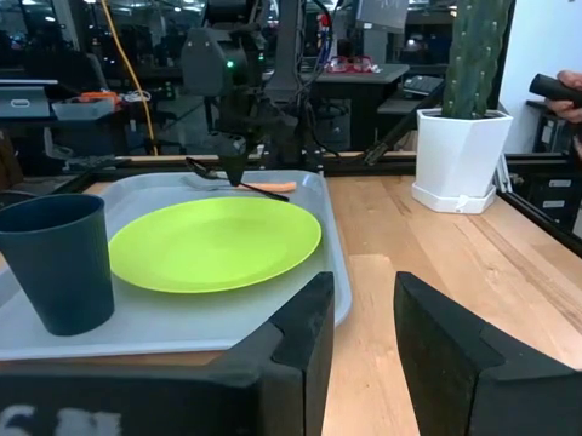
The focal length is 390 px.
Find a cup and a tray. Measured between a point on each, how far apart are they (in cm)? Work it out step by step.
Cup: at (47, 230), depth ≈ 28.4 cm
Tray: at (160, 322), depth ≈ 35.2 cm
Gap across the image ≈ 10.0 cm
Depth gap = 35.2 - 28.4 = 6.8 cm
Distance = √(gap across the image² + depth gap²) = √(10.0² + 6.8²) = 12.1 cm
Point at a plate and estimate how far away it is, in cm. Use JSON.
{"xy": [215, 244], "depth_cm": 48.5}
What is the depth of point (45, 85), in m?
1.710
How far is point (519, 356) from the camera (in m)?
0.061
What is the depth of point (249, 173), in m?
0.690
